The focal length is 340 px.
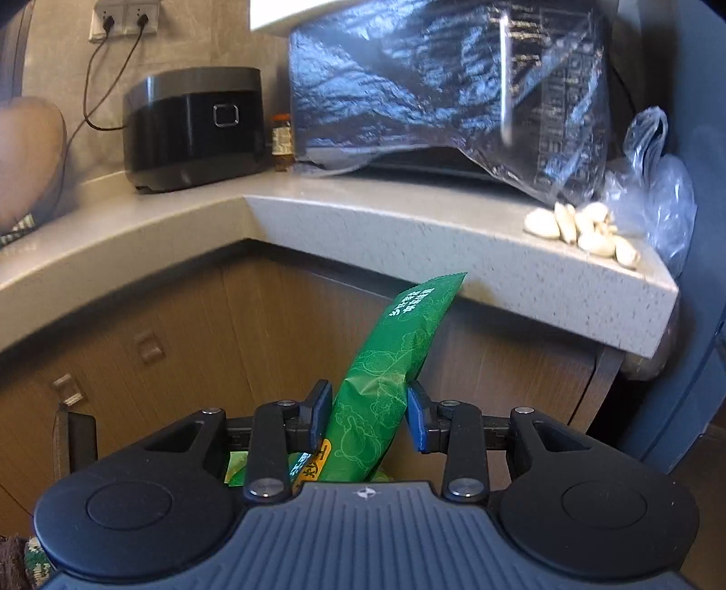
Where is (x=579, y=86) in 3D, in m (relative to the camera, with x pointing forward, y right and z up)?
(0.233, 0.210, 0.221)

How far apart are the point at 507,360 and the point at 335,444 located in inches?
7.59

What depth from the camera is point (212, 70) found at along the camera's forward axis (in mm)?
426

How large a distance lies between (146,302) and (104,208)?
34.4 centimetres

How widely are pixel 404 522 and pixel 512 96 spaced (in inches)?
14.47

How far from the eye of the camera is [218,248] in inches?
14.16

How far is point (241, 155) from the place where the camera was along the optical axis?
539 mm

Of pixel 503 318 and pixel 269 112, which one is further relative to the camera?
pixel 269 112

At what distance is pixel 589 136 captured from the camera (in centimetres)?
25.5

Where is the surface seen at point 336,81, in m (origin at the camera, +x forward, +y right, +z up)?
(0.390, -0.045, 0.313)

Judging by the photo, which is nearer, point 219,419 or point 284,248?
point 219,419

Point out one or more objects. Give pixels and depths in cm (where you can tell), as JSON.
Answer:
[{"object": "plastic-covered oven", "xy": [453, 91], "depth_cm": 30.6}, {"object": "jar", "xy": [282, 141], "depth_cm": 57.3}, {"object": "black rice cooker", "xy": [194, 126], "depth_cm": 45.4}, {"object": "grey stone countertop", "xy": [363, 227], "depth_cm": 27.7}, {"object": "clear bag", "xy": [658, 191]}]

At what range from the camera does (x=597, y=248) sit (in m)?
0.194

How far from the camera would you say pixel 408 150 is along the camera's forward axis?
38.9 centimetres

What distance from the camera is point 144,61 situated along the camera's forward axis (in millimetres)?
554

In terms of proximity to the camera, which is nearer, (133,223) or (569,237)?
(569,237)

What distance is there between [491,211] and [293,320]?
0.267 m

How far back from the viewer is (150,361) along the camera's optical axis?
32.3 cm
